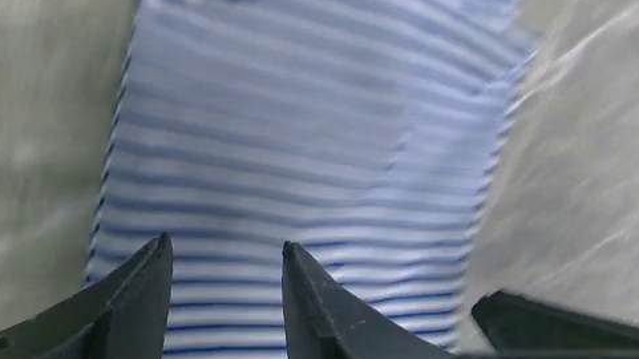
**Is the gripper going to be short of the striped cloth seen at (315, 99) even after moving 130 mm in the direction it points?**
No

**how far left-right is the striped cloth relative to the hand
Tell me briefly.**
35 mm right to line up with the striped cloth.

